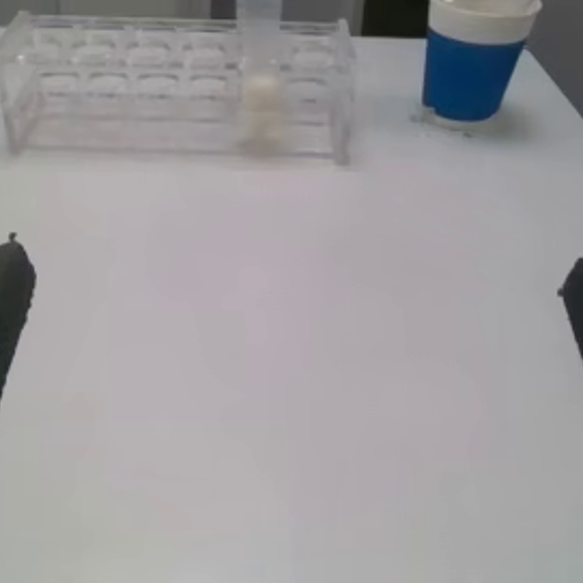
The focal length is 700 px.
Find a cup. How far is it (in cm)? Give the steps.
Position in the image: (482, 9)
Opposite edges: (427, 51), (517, 56)
Span in the image = √((517 - 427)² + (56 - 51)²) = 90 px
Actual span ≈ 6.3 cm
Distance from the camera = focal length × actual span / span in the image = 700 × 6.3 / 90 = 49.0 cm
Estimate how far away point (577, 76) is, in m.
1.566
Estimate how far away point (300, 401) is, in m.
0.324
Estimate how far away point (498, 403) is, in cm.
32.5
